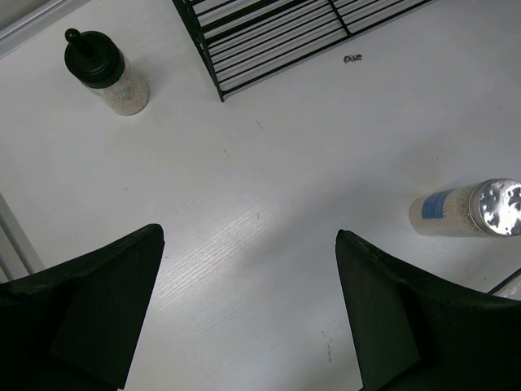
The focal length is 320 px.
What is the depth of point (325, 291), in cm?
44.3
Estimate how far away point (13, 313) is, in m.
0.062
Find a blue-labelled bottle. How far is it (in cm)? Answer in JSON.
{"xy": [468, 210], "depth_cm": 31.9}
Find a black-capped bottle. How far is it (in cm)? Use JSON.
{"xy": [108, 73], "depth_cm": 37.4}
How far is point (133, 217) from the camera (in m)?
0.456
